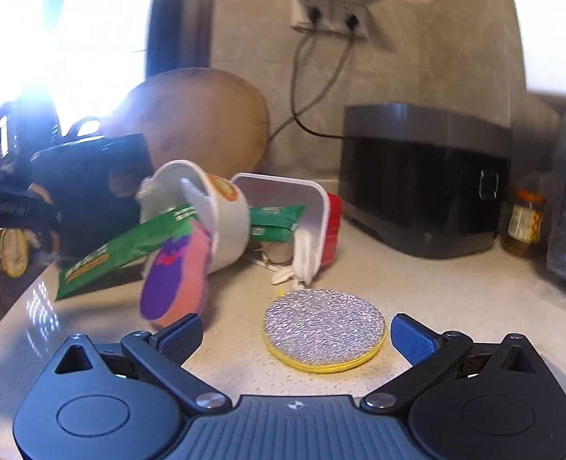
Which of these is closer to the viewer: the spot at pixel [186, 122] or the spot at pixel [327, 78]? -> It's the spot at pixel [186, 122].
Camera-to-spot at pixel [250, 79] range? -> That's 59.8 cm.
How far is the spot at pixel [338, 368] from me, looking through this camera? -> Somewhere near 19.7 cm.
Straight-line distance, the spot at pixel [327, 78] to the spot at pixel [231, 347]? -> Best guess: 64.1 cm.
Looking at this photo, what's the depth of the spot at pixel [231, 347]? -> Around 23.0 cm.
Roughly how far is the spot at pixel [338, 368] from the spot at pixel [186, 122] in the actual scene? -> approx 51.1 cm
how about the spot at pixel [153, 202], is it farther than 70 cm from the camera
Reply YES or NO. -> NO
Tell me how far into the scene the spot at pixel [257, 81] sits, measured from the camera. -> Roughly 60.3 cm from the viewpoint.
